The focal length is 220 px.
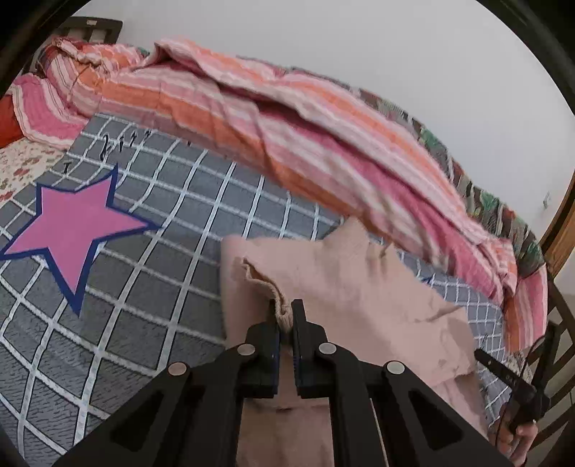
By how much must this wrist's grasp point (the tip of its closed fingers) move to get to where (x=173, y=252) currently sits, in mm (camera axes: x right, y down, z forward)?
(-98, -32, 50)

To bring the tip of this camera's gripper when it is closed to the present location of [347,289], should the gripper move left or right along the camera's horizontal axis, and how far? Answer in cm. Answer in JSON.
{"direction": "right", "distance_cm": 6.9}

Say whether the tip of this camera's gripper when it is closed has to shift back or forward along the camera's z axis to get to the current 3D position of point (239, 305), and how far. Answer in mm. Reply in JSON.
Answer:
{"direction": "forward", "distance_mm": 23}

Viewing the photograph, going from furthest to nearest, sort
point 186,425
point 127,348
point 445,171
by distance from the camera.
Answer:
1. point 445,171
2. point 127,348
3. point 186,425

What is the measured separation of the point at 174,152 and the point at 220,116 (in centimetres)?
8.8

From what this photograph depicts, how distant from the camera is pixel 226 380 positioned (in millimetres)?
62

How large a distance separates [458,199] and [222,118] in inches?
19.48

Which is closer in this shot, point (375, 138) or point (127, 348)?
point (127, 348)

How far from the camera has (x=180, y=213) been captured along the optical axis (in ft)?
0.726

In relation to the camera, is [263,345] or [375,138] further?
[375,138]

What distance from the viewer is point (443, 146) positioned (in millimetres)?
416

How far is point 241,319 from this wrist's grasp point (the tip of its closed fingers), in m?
0.036

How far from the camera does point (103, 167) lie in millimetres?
194

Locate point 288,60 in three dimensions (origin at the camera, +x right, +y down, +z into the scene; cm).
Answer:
(1.1, -46.7, 39.5)

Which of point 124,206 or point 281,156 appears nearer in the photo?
point 124,206

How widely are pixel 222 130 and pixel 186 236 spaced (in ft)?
0.556

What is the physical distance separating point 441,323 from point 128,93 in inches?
25.04

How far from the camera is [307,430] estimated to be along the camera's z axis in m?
0.090

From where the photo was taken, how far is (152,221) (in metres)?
0.190

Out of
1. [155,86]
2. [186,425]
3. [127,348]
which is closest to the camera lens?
[186,425]

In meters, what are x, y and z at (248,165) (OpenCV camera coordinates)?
(-0.050, -0.120, 0.294)

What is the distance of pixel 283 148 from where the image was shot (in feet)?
0.935

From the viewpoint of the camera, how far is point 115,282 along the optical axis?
0.421ft

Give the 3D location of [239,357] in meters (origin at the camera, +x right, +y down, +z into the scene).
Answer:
(-0.016, 0.039, 0.073)

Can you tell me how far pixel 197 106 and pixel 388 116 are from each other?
35.2cm

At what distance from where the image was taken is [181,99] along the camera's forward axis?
0.249 meters

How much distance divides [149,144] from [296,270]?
0.788 feet
